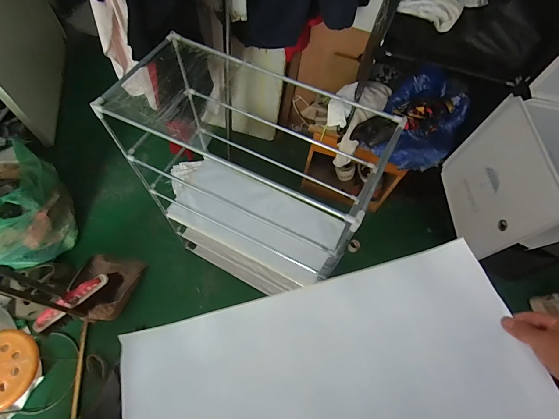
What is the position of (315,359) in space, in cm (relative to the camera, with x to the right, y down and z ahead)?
(6.0, 25.0, 52.5)

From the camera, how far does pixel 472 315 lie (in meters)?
0.481

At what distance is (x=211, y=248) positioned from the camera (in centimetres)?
127.7

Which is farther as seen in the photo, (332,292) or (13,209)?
(13,209)

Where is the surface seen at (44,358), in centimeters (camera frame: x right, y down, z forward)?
(-90.9, 57.6, 118.1)

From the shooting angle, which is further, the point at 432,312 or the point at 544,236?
the point at 544,236

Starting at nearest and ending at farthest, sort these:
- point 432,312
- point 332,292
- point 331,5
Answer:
1. point 432,312
2. point 332,292
3. point 331,5

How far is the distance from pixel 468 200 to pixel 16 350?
1.516 meters

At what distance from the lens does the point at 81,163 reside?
196.2 centimetres

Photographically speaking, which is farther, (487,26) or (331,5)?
(331,5)

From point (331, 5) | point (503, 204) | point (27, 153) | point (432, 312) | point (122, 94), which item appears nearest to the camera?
point (432, 312)

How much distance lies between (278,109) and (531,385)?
146.6 centimetres

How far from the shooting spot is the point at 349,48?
4.504 ft

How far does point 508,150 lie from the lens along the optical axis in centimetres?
82.7

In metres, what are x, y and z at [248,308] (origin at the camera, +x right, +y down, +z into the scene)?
(-0.054, 0.171, 0.539)

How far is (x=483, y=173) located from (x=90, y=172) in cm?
212.4

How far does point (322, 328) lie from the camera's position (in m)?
0.544

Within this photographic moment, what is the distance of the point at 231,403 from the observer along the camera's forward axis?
478 mm

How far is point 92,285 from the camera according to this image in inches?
44.14

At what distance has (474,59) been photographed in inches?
32.43

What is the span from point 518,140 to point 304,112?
658 millimetres

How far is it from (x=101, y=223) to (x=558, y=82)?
71.08 inches

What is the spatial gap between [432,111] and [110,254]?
148.0cm
